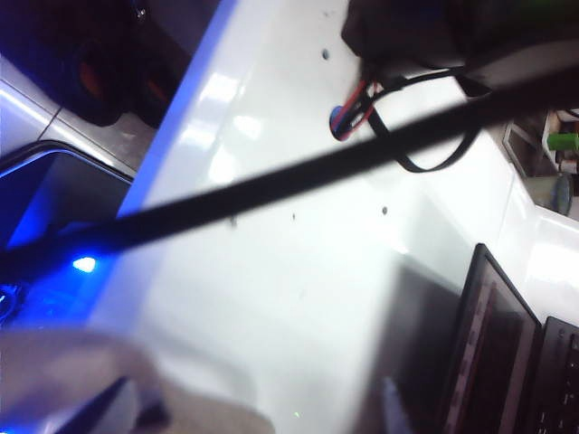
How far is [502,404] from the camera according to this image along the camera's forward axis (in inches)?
13.52

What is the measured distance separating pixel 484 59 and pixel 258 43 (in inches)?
4.40

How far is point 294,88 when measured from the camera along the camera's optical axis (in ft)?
0.69

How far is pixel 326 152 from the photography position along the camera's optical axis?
230 millimetres

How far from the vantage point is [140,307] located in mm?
162

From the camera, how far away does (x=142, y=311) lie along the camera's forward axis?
16.3cm

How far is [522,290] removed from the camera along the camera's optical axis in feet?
1.59

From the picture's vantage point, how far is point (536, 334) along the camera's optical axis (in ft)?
1.33

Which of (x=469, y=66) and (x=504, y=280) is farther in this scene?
(x=504, y=280)

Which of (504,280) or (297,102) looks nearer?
(297,102)

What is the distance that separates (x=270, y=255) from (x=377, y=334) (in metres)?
0.12

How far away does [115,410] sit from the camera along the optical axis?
0.281ft

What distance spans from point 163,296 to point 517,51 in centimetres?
19.2

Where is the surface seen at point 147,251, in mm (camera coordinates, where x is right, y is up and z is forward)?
(-59, -13, 162)

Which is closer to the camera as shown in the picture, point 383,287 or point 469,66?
point 469,66

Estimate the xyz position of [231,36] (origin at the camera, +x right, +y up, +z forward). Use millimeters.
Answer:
(-29, 79, 180)

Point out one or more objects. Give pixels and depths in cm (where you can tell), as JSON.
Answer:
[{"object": "laptop", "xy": [507, 362], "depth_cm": 34.1}, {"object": "black cable", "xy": [298, 176]}, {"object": "pale table", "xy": [298, 272], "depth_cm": 22.4}]
